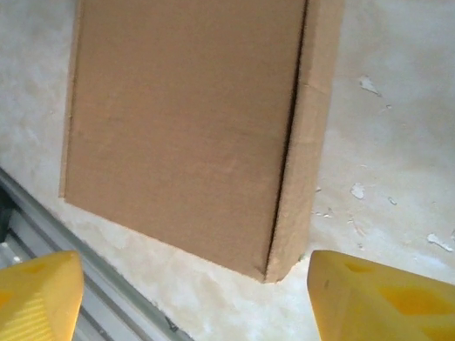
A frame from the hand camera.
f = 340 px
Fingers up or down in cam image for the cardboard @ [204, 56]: up
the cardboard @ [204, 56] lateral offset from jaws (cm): right by 0.5
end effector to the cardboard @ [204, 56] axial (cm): 9.9
